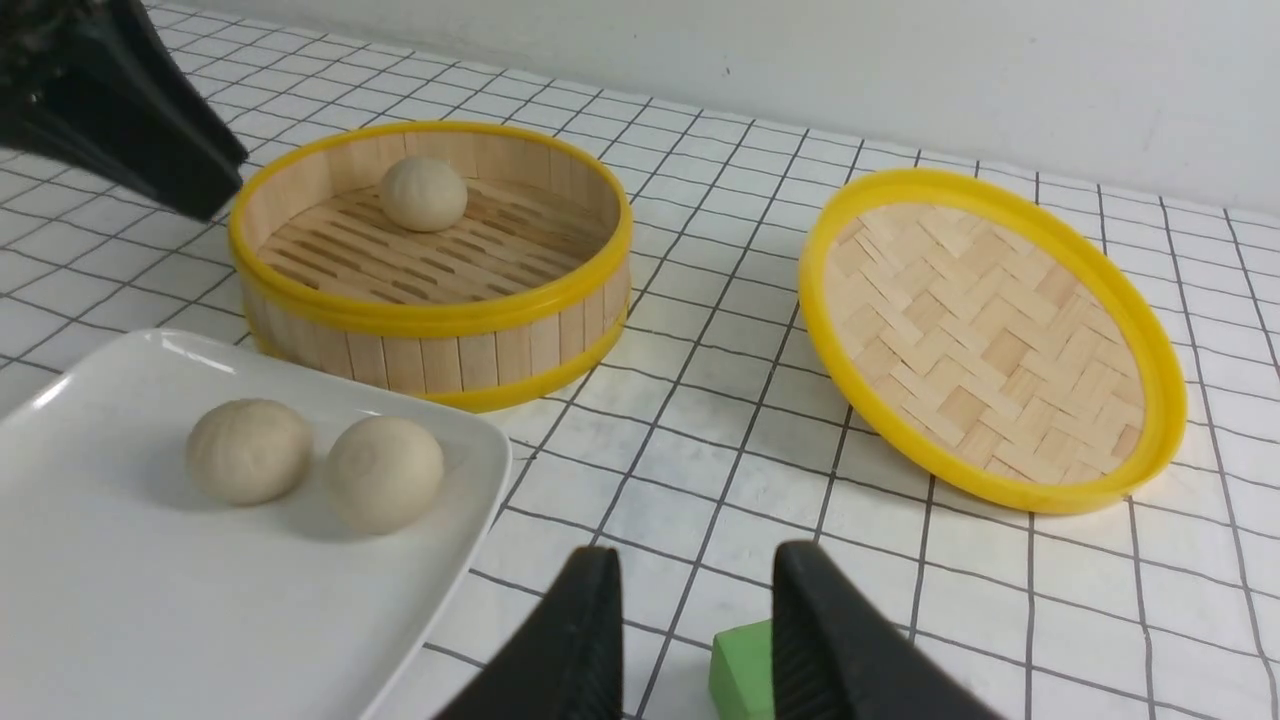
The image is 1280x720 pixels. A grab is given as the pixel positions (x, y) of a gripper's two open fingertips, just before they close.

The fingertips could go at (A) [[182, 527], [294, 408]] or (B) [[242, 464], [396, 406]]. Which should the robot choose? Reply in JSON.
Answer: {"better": "A", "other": "finger_hits_object"}

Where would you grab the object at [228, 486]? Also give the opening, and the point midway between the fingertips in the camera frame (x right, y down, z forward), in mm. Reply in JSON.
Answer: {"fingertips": [[170, 499], [339, 442]], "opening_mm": 73, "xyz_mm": [-183, 43, 415]}

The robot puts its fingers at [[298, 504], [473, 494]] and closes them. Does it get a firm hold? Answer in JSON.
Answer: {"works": true}

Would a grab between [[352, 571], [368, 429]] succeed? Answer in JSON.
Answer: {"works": true}

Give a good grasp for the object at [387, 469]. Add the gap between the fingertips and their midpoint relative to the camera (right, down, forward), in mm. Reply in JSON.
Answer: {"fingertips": [[304, 513], [468, 473]], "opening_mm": 71, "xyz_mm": [-120, 52, 404]}

